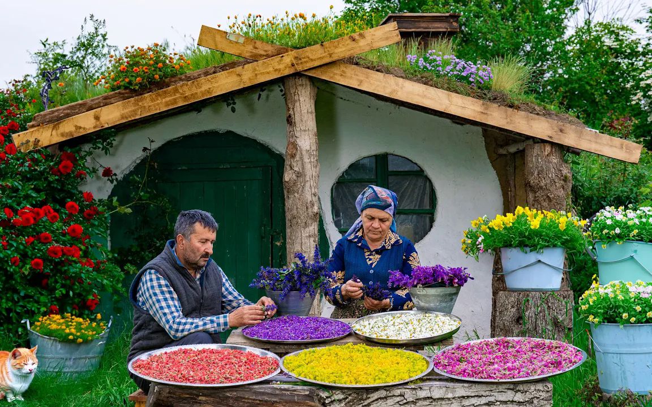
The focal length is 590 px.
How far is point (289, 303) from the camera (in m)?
3.371
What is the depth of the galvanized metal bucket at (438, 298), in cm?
320.9
